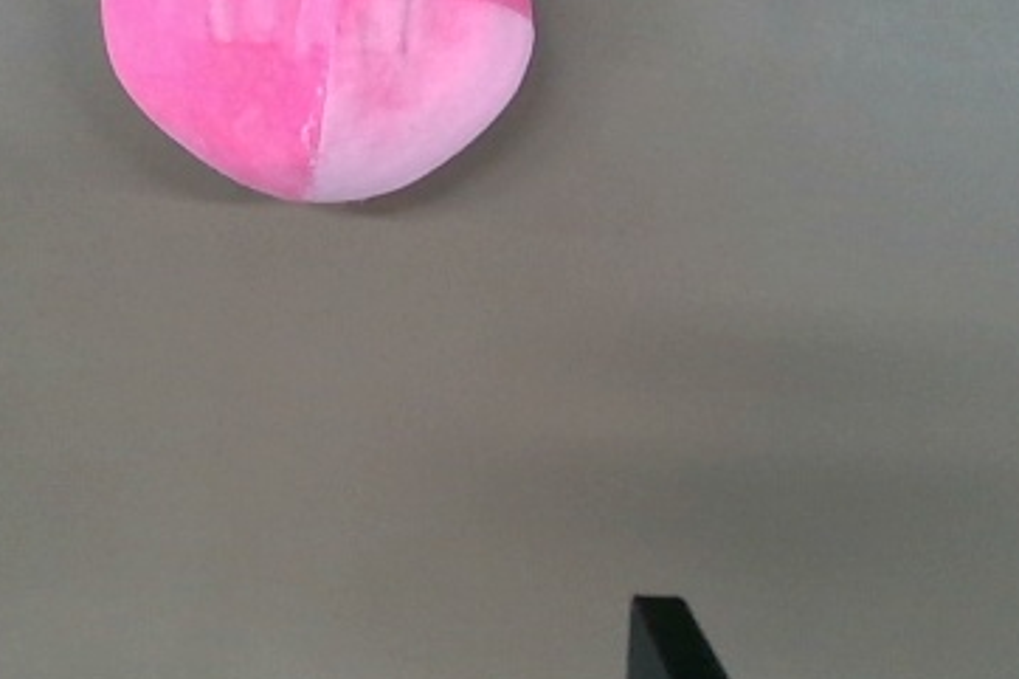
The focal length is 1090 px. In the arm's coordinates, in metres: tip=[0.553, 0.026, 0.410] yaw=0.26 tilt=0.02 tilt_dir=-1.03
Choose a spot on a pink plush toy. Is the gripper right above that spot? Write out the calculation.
Pink plush toy: pixel (319, 23)
Where the gripper would land: (360, 235)
Gap right in the picture ≈ -0.012 m
Gap up in the picture ≈ 0.103 m
Picture right, in the arm's axes = (cos(yaw), sin(yaw)) = (cos(0.26), sin(0.26)) = (0.966, 0.257)
Picture up, in the arm's axes = (-sin(yaw), cos(yaw)) = (-0.257, 0.966)
Move = gap right × picture right + gap up × picture up = -0.012 × (0.966, 0.257) + 0.103 × (-0.257, 0.966) = (-0.038, 0.096) m
New position = tip + move = (0.553, 0.026) + (-0.038, 0.096) = (0.515, 0.122) m
Distance to move = √((-0.038)² + 0.096²) = 0.103 m
Lined up (within 0.02 m)? 0.103 ≥ 0.02, so no
